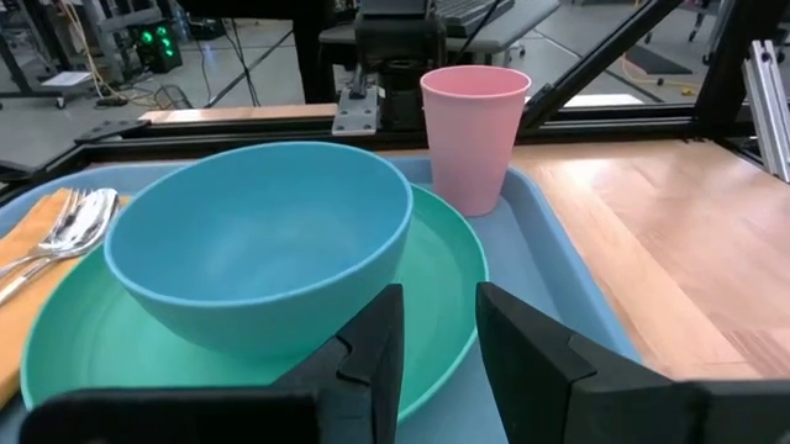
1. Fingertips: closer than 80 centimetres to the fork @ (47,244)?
Yes.
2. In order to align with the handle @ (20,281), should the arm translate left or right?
Left.
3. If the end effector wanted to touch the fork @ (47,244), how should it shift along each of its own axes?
28.0 centimetres left, 6.1 centimetres down, 18.3 centimetres forward.
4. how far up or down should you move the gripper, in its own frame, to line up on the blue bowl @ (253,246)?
4.7 centimetres down.
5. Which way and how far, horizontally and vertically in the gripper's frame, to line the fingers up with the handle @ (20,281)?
26.9 centimetres left, 7.2 centimetres down.
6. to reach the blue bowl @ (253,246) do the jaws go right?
No.
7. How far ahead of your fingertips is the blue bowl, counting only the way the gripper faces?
14.7 centimetres.
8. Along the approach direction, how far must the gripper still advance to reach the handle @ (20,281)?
14.4 centimetres.
